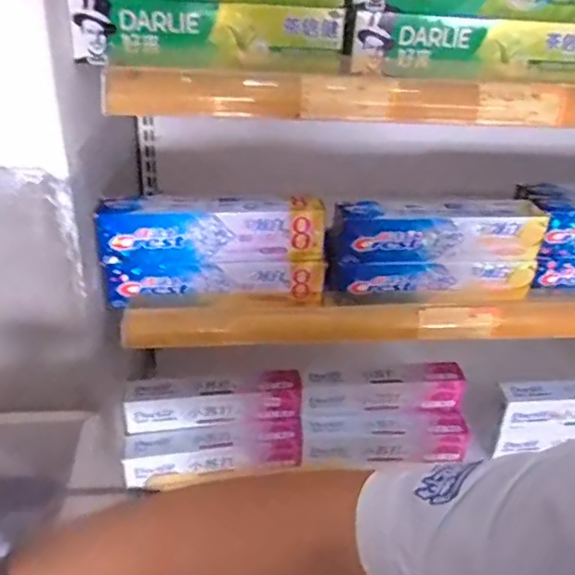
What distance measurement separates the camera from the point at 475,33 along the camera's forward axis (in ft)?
1.673

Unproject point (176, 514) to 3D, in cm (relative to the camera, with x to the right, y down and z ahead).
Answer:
(-7.4, 15.2, 39.0)

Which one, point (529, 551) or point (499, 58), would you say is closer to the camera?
point (529, 551)

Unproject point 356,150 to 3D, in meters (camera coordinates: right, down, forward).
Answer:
(0.115, -0.228, 0.937)

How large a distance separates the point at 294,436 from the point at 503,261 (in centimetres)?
35.2

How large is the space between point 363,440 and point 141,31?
1.875ft

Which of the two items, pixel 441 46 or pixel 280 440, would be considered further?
pixel 280 440

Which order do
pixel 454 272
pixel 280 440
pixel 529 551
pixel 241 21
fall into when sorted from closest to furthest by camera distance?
pixel 529 551, pixel 241 21, pixel 454 272, pixel 280 440

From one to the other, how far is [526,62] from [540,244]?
21.6cm

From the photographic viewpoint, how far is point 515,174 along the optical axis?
1003 mm

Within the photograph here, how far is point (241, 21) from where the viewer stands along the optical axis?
1.601 feet

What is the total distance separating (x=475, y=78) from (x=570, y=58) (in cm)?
10.3

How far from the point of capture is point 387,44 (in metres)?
0.501

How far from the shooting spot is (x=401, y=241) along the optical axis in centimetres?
60.9

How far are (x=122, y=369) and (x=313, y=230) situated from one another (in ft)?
1.178

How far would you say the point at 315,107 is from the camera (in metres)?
0.504

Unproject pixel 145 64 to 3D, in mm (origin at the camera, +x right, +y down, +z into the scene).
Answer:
(-125, -196, 493)

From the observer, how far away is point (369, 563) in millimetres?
355

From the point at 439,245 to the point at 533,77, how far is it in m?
0.192

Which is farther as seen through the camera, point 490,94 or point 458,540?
point 490,94

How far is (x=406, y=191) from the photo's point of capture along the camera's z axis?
1.012m

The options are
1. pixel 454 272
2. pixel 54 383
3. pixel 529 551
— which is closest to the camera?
pixel 529 551

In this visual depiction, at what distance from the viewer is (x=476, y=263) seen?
0.645 metres
